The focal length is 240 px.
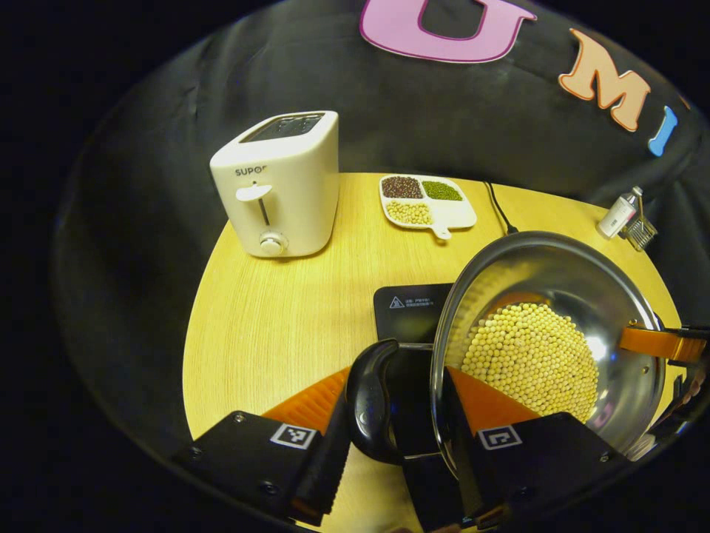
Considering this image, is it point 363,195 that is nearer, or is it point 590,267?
point 590,267

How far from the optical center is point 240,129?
0.346 metres

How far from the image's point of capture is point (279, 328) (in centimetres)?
24.3

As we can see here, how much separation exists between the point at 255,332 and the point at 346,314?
10.6 centimetres

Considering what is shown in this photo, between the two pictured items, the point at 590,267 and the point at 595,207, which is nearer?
the point at 590,267

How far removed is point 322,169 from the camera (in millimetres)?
215

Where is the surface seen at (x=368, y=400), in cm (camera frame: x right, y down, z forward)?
(0.3, 7.4, 9.8)

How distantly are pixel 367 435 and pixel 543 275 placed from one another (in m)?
0.212

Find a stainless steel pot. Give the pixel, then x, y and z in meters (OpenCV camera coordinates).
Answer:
(580,297), at (0.226, 0.036, 0.157)

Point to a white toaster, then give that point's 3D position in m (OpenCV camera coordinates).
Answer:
(280, 185), at (-0.072, -0.084, 0.201)

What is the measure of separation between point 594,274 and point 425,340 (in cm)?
18.6

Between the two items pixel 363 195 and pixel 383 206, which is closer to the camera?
pixel 383 206

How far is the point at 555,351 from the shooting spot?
5.96 inches

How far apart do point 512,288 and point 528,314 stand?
0.037 meters

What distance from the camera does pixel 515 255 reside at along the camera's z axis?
0.156 m

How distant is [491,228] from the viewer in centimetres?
33.6

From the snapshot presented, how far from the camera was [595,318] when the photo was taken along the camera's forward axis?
5.70 inches

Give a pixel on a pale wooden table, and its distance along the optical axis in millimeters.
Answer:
(262, 333), 238 millimeters

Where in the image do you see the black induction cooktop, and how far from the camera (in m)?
(409, 303), 0.202 m

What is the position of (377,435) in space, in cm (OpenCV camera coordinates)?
(0.5, 8.8, 8.3)

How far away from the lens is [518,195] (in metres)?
0.413
